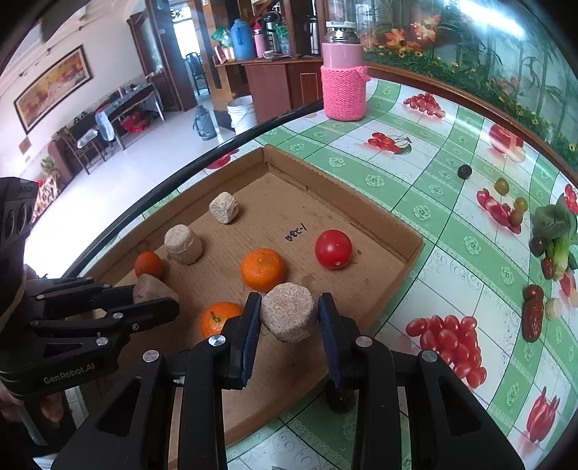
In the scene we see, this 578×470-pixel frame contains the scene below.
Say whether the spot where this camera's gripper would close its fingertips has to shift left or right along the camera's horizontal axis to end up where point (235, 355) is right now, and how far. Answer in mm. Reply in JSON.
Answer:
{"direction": "left", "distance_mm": 20}

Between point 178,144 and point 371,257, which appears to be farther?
point 178,144

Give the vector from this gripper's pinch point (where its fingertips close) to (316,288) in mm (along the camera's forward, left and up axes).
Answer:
(40, -22, 0)

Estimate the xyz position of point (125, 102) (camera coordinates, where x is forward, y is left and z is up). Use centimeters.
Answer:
(200.7, 223.9, 191.9)

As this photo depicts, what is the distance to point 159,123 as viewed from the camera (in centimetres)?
276.1

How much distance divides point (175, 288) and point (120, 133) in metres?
4.22

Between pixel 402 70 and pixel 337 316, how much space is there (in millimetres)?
1210

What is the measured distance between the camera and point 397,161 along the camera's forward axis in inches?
10.14

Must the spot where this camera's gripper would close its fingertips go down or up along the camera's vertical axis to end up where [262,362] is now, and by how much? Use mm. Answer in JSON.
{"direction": "down", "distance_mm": 49}

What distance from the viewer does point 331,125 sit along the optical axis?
0.33 meters

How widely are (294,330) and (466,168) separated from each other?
0.31 metres

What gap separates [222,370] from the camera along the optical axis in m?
0.07

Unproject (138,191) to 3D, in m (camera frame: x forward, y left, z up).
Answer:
(1.642, 1.341, 0.450)

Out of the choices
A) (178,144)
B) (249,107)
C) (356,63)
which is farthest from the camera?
(178,144)

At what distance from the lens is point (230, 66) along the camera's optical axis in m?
1.42

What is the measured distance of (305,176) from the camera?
8.47 inches

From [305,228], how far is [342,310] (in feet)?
0.27

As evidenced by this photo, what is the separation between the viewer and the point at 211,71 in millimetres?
1564

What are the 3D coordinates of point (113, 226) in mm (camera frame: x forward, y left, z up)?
(242, 243, 21)

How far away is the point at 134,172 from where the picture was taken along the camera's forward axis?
6.183 feet

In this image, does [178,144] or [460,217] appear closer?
[460,217]

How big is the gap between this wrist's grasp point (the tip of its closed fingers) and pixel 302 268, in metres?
0.05

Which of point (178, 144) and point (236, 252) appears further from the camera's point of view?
point (178, 144)

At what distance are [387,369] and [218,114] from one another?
2511mm

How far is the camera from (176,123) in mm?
2533

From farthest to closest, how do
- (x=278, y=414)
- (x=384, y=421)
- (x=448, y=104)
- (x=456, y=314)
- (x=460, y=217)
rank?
(x=448, y=104)
(x=460, y=217)
(x=456, y=314)
(x=278, y=414)
(x=384, y=421)

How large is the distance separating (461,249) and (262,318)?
20.0 cm
